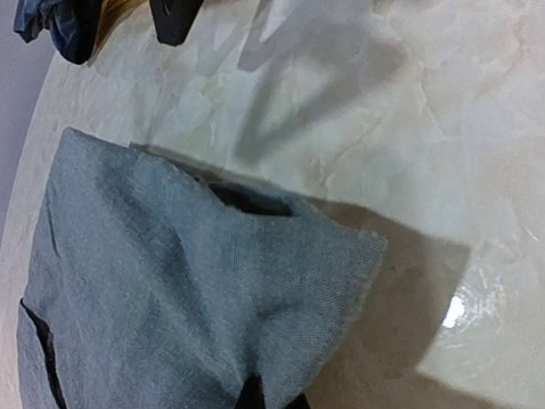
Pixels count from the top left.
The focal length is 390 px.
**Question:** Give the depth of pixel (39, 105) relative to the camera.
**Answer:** about 44.9 cm

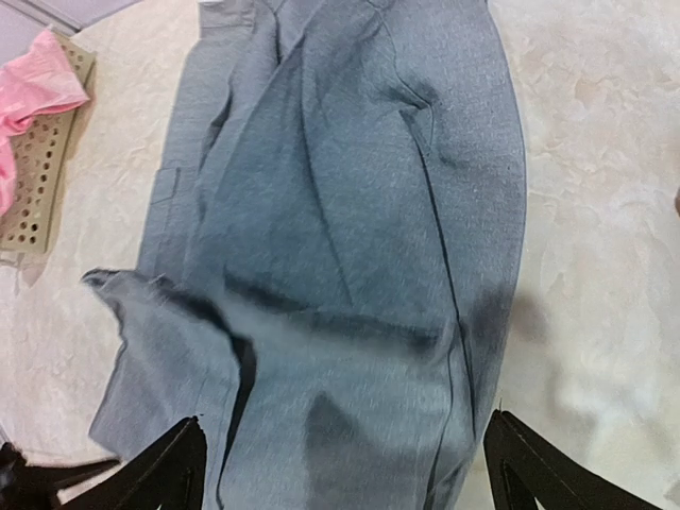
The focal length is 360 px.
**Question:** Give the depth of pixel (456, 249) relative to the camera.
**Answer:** about 16.4 cm

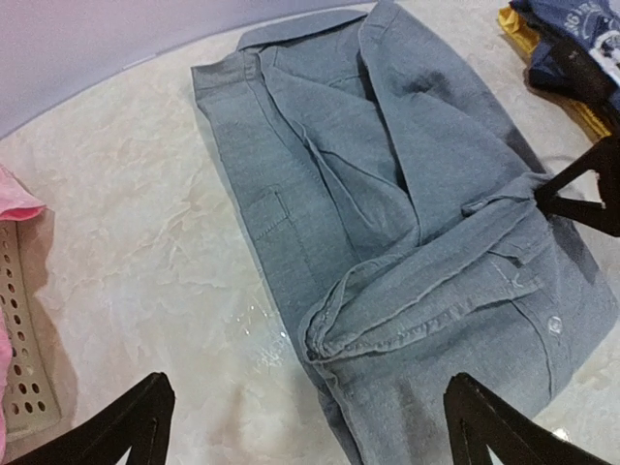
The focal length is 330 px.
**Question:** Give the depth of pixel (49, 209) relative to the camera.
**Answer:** about 25.3 cm

